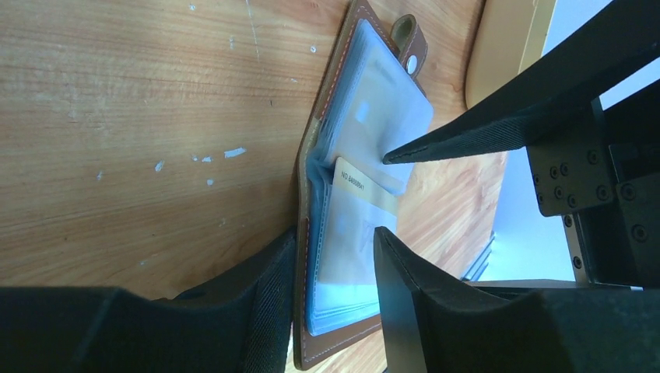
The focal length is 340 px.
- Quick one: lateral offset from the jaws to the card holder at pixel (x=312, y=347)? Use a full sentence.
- To be in line with the card holder at pixel (x=312, y=347), the fingertips should slide 0.9 cm to the left.
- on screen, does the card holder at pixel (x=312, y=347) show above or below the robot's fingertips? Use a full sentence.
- In the image, the card holder at pixel (x=312, y=347) is below the robot's fingertips.
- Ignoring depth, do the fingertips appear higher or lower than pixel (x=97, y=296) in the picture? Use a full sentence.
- The fingertips are higher in the picture.
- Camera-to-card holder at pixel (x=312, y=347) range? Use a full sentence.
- From the viewpoint of this photo, the card holder at pixel (x=312, y=347) is 14.8 cm away.
